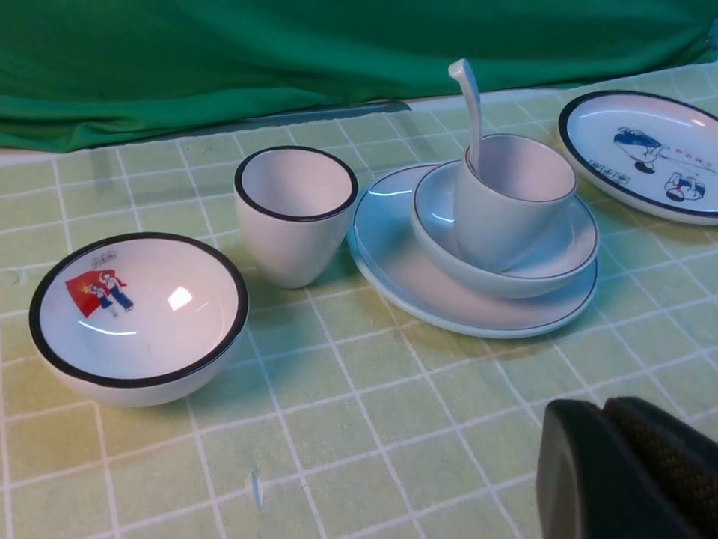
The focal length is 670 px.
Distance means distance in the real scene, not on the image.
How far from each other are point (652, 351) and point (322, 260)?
0.23 metres

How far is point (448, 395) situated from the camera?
0.41m

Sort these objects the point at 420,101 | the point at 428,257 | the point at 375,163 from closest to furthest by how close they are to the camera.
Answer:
the point at 428,257
the point at 375,163
the point at 420,101

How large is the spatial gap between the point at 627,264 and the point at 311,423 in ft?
0.93

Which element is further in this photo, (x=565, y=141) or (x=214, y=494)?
(x=565, y=141)

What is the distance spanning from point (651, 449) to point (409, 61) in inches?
22.70

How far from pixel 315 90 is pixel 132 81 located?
158 mm

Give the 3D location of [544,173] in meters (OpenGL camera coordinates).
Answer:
(0.121, 0.063, -0.448)

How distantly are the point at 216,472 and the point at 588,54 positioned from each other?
1.908 feet

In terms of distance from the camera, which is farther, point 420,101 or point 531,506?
point 420,101

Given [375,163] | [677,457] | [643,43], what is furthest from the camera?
[643,43]

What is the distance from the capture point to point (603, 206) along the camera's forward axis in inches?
22.36

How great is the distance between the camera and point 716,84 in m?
0.77

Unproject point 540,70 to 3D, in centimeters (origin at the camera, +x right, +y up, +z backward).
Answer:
(18.3, 20.0, -69.2)

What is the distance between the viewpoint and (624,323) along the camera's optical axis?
0.47m

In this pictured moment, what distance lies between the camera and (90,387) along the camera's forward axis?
12.63 inches

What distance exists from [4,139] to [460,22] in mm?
403

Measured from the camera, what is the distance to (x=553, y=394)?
1.369 ft

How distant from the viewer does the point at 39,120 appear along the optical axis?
53.0 centimetres

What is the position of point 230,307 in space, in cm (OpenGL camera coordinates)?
(-7.2, -2.1, -37.5)

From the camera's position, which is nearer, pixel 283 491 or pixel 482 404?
pixel 283 491

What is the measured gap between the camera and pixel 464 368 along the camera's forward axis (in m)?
0.42

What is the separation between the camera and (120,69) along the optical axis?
540 mm
